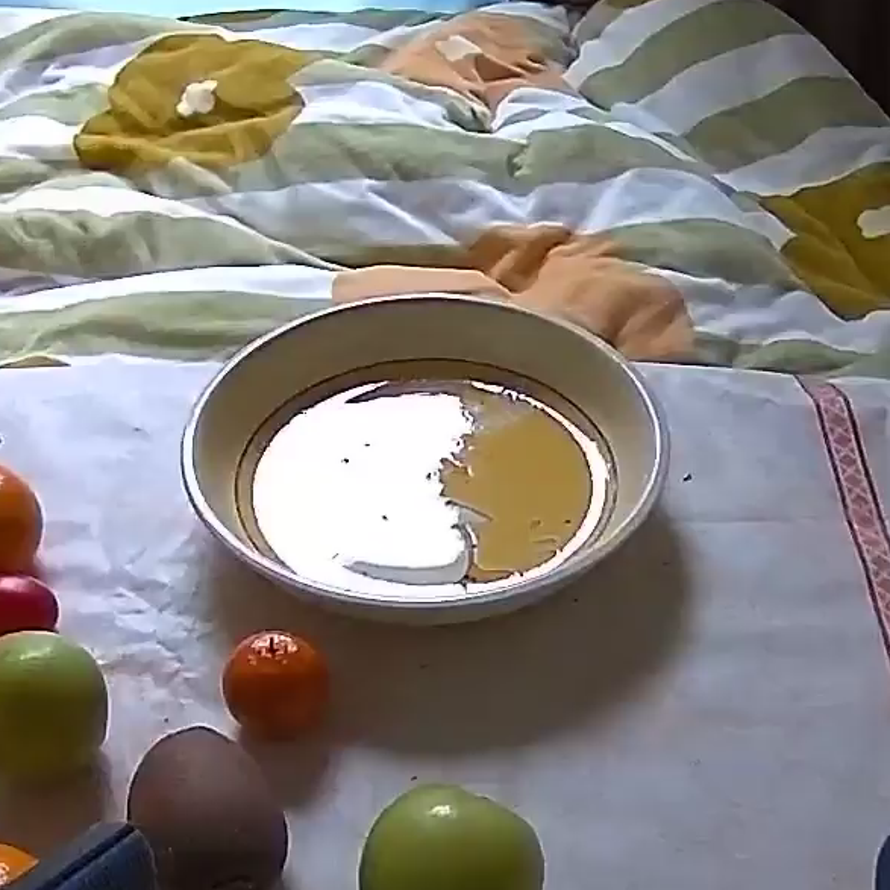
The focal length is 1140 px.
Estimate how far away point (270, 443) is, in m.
0.480
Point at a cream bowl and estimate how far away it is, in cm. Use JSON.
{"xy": [552, 363], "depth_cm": 50.7}
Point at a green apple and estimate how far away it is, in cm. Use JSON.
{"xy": [452, 863], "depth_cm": 30.5}
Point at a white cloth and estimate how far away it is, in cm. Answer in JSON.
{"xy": [696, 733], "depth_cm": 39.3}
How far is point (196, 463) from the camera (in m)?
0.433
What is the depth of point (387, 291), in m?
0.861
